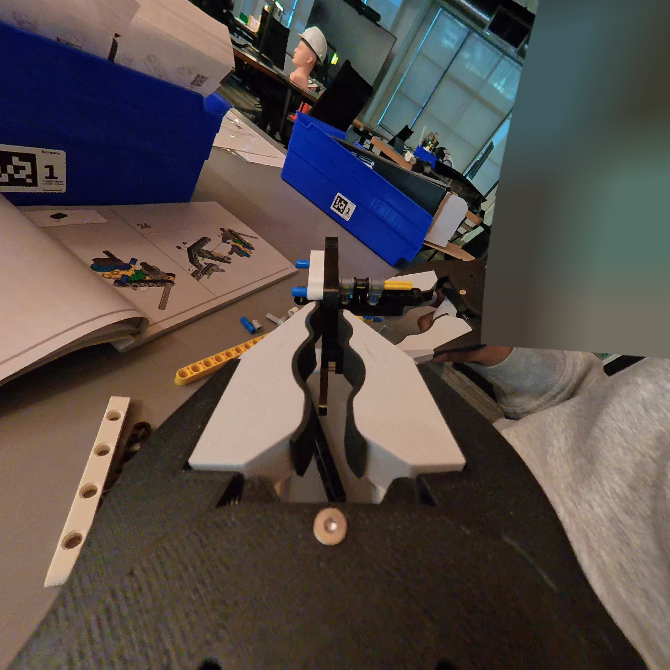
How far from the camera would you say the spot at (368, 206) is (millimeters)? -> 467 mm
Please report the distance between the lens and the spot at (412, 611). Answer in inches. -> 1.6 in
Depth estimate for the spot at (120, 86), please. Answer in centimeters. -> 17.5 cm
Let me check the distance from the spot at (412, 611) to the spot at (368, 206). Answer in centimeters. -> 49.8 cm
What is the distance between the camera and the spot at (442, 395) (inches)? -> 3.3 in
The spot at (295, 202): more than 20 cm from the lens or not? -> Yes
